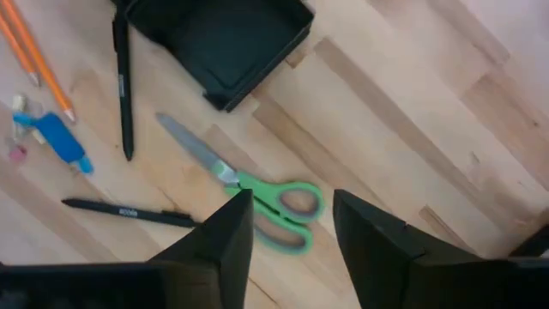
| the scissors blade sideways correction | Left by 7 cm. |
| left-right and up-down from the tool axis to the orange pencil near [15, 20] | Left by 25 cm, up by 8 cm. |
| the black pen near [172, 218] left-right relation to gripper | Left. |
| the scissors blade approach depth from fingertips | 16 cm. |
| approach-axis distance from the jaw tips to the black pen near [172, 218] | 14 cm. |
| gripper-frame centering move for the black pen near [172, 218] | Left by 11 cm, down by 10 cm. |
